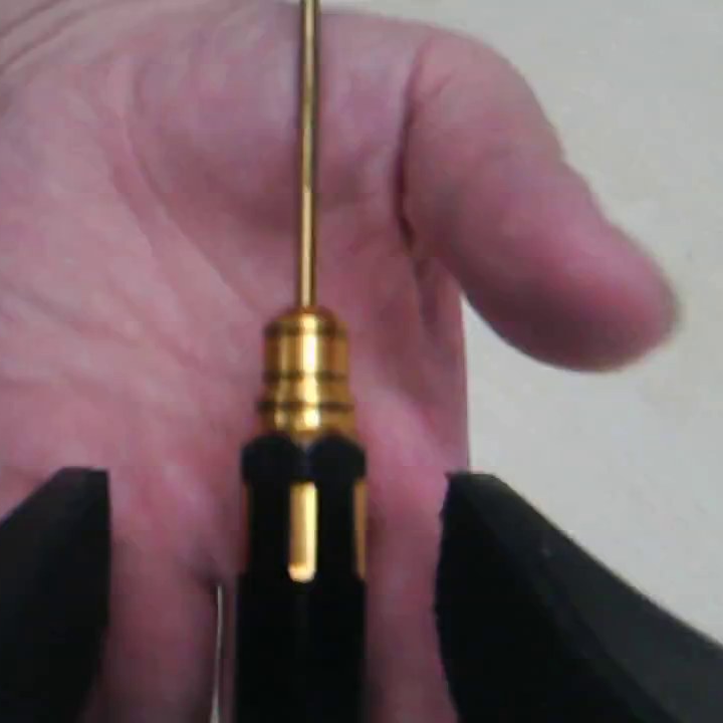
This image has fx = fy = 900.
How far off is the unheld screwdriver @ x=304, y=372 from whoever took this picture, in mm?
Roughly 119 millimetres.
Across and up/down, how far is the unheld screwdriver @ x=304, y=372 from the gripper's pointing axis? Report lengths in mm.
Go 4 millimetres right and 21 millimetres up.
